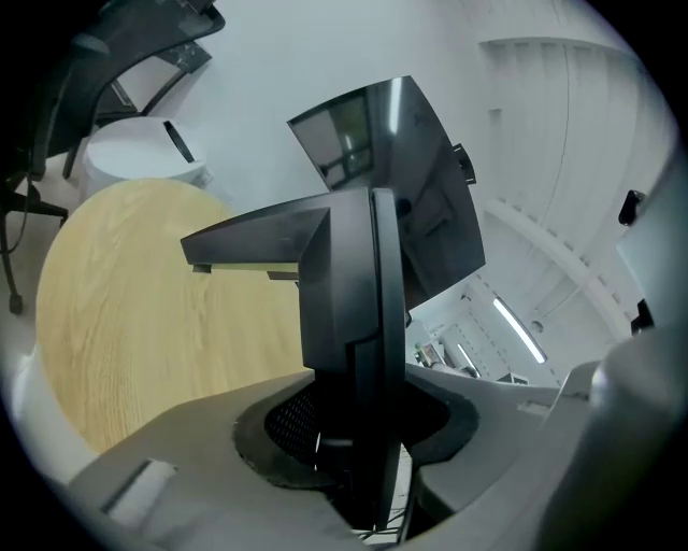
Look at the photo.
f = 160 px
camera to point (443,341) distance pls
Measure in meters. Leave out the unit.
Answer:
3.736
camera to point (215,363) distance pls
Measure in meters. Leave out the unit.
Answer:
0.167
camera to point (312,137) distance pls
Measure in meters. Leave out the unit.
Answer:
0.571
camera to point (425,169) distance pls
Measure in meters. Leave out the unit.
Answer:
0.646
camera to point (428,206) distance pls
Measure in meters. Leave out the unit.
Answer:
0.713
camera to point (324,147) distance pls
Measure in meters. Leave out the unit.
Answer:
0.595
